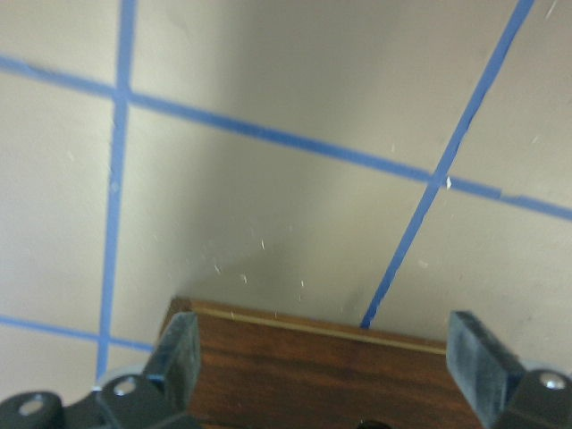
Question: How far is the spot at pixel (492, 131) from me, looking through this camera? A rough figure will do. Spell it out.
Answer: Eleven inches.

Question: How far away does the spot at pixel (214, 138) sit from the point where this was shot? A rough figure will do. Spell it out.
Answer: Eleven inches.

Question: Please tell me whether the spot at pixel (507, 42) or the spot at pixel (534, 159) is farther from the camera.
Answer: The spot at pixel (534, 159).

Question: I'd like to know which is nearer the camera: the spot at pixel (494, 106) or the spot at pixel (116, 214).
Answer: The spot at pixel (494, 106).

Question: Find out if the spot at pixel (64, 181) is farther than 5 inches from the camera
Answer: Yep.

